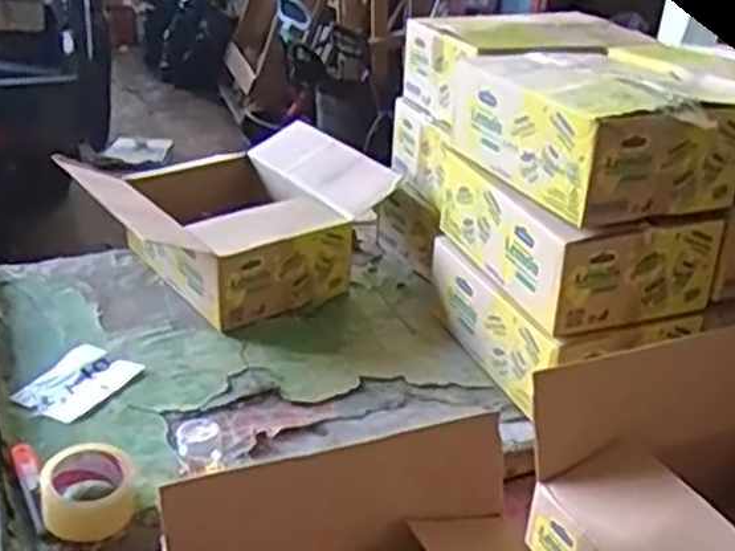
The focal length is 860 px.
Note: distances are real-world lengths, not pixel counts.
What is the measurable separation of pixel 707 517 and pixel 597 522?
0.346 feet

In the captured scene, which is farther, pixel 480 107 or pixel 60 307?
pixel 60 307

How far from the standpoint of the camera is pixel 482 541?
0.821 m

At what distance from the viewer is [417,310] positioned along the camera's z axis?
1.356 metres

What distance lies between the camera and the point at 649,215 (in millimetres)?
1012

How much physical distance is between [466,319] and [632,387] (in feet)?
1.167

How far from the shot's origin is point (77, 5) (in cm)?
248.1

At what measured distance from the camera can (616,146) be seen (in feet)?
3.076

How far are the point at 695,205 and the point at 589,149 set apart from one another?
183mm

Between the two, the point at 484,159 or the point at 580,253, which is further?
the point at 484,159

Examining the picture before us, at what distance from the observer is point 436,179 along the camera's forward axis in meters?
1.331

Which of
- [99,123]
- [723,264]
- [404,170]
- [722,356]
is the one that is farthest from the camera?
[99,123]

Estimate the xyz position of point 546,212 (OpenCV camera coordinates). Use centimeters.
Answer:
(21.4, -7.5, 102.3)

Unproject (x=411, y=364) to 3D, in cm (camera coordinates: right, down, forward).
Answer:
(6.3, 12.8, 123.3)

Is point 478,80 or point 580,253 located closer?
point 580,253

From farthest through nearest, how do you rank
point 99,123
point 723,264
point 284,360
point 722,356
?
point 99,123
point 284,360
point 723,264
point 722,356

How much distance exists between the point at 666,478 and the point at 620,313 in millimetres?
245

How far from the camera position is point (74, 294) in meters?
1.344

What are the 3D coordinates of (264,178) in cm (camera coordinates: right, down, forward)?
(-18.3, -17.3, 153.6)

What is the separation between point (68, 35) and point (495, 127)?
6.015 ft

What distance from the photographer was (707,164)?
1.002 metres

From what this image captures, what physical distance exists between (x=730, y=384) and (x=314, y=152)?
31.84 inches

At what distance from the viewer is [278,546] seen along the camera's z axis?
0.774 m
